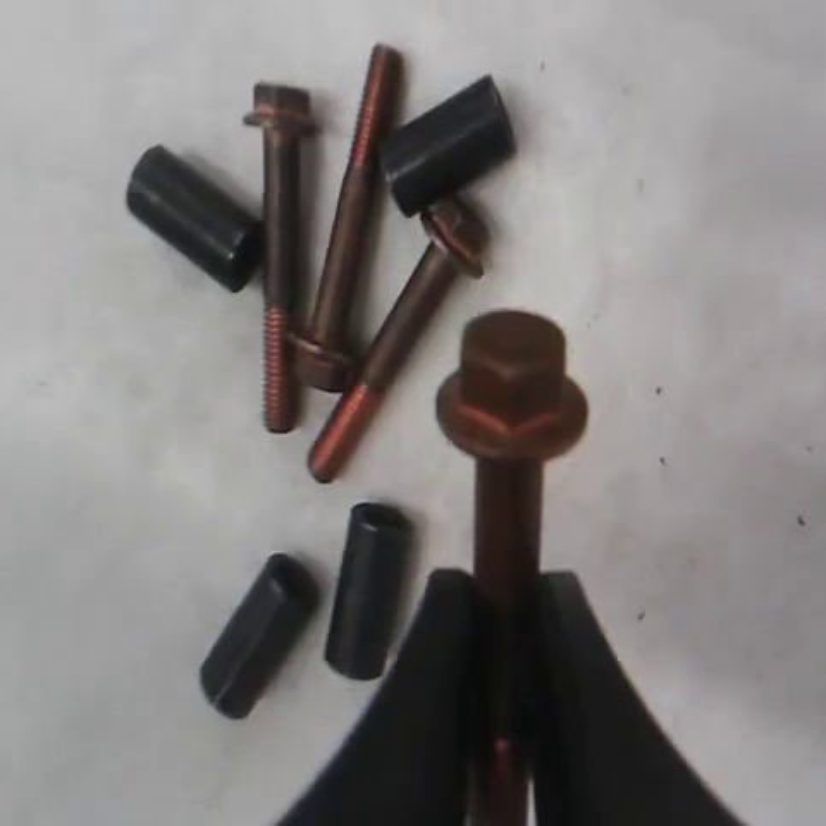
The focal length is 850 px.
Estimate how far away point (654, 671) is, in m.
0.23
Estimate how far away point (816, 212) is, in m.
0.20
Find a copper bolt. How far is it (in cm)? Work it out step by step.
Pixel: (322, 357)
Opposite edges: (316, 385), (372, 52)
Apparent span = sqrt((372 - 316)**2 + (385 - 52)**2) = 338 px
Real span ~ 8.3 cm
Depth = focal length * real span / apparent span = 850 * 8.3 / 338 = 20.9 cm
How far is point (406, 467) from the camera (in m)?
0.23
